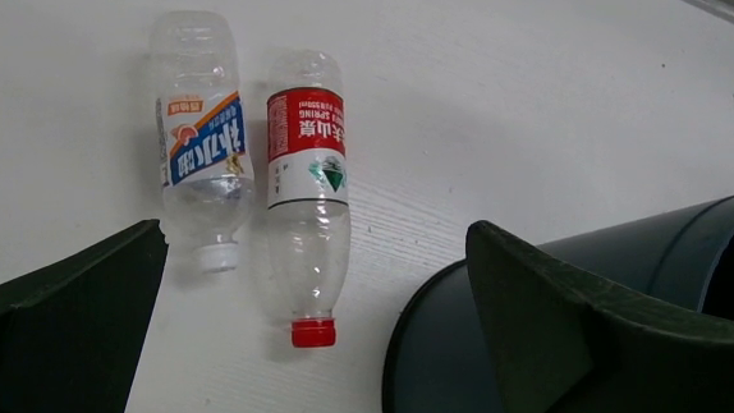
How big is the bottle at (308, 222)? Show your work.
Actual size ~ 22.8 cm
Edge pixels: (308, 51), (308, 347)
Apparent size = 347 - 51 = 296 px
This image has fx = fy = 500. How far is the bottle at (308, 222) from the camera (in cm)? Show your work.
Depth = focal length * actual size / apparent size = 500 * 22.8 / 296 = 38.5 cm
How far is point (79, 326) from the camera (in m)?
0.10
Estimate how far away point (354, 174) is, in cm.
43.8
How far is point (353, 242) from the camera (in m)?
0.42
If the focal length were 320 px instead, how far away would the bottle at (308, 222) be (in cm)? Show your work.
Depth = focal length * actual size / apparent size = 320 * 22.8 / 296 = 24.6 cm
